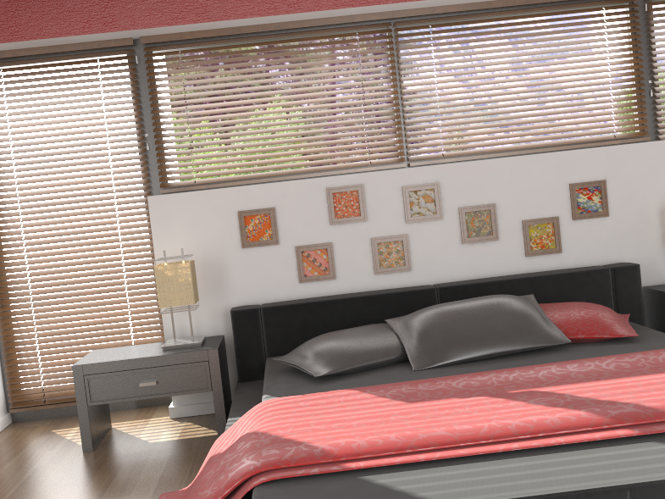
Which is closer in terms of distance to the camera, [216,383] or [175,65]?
[216,383]

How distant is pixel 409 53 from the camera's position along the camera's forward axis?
4.30 m

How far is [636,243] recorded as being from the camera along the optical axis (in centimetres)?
416

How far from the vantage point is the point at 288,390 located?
122 inches

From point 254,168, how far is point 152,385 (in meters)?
1.39

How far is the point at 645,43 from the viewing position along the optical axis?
4.42 m

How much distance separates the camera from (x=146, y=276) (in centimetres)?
433

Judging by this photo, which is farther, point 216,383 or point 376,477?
point 216,383

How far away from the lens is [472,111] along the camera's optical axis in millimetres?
4401

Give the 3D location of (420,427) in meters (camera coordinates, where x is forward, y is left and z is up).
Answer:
(2.26, -0.26, -0.53)

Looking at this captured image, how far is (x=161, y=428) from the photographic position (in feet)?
12.7

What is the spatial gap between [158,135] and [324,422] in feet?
7.79

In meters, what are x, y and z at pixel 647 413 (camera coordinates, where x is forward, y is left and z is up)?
(2.21, -0.91, -0.47)

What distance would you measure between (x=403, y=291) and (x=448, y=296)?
235 millimetres

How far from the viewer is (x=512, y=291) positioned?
155 inches

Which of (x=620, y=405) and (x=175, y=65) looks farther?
(x=175, y=65)

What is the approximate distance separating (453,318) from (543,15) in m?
2.03

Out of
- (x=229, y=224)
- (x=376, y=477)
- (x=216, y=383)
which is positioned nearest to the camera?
(x=376, y=477)

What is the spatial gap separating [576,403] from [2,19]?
344 centimetres

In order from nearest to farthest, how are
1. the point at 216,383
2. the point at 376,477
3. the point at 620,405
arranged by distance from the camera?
the point at 376,477
the point at 620,405
the point at 216,383

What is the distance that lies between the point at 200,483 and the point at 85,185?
240 centimetres

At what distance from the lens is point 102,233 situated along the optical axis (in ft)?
13.9

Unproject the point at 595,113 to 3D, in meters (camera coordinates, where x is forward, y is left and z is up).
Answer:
(4.39, -1.52, 0.78)
